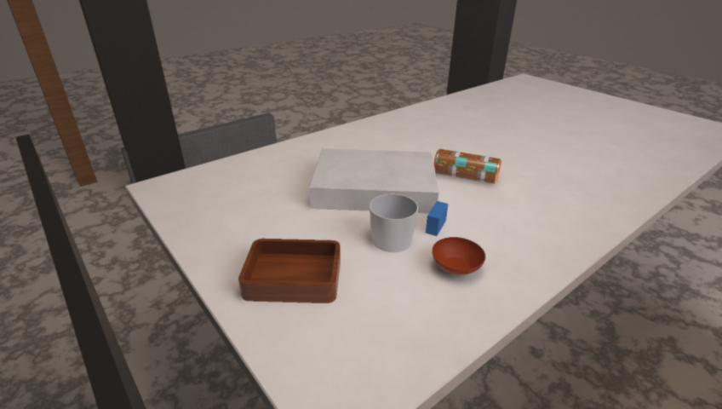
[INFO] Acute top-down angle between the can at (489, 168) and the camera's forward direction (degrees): 68°
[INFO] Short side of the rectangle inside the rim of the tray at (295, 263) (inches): 3.6 in
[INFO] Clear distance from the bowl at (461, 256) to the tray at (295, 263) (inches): 5.5 in
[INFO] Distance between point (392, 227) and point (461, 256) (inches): 4.8 in
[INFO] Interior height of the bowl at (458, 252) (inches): 1.0 in
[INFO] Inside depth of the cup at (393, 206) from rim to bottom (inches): 2.4 in
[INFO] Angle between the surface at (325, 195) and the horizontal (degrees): 90°
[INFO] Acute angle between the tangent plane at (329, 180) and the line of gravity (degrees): 90°
